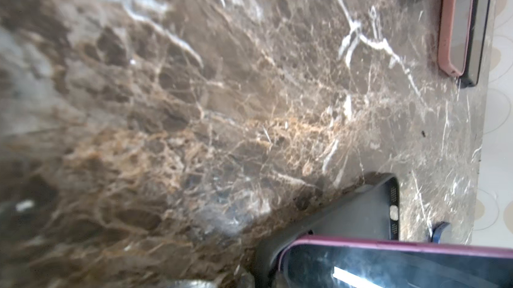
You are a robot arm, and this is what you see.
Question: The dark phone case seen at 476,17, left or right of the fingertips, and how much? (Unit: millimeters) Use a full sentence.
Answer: Measured left/right from the fingertips, the dark phone case seen at 476,17 sits 301 mm to the right.

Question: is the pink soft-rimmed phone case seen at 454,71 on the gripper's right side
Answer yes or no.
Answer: yes

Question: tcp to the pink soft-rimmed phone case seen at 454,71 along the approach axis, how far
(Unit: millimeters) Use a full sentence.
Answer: The gripper's remaining advance to be level with the pink soft-rimmed phone case seen at 454,71 is 208 mm.

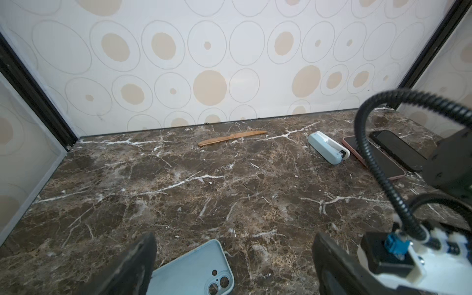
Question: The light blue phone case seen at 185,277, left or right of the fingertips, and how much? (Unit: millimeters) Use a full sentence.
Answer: Measured left/right from the fingertips, the light blue phone case seen at 185,277 sits 72 mm to the left.

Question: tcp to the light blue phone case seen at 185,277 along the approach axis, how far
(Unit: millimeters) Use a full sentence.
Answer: The gripper's remaining advance to be level with the light blue phone case seen at 185,277 is 84 mm.

